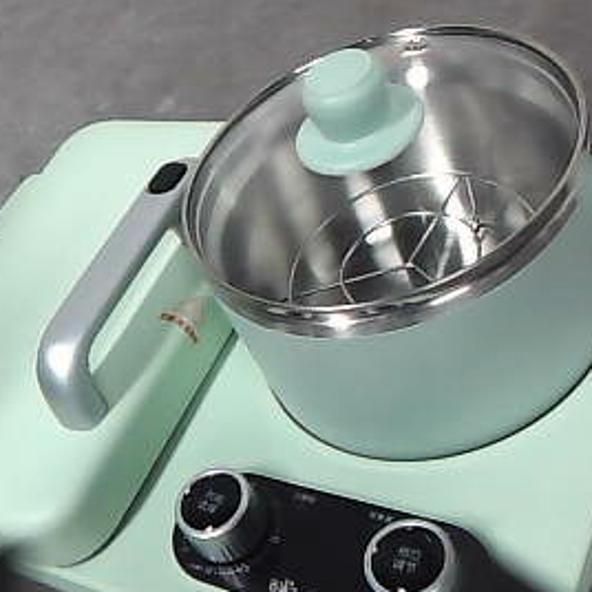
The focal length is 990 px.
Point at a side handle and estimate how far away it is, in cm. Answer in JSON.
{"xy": [74, 398], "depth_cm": 41.9}
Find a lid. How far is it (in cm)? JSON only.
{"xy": [394, 177], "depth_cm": 37.0}
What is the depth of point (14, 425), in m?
0.448
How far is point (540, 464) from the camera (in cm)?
37.2
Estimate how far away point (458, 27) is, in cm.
39.5
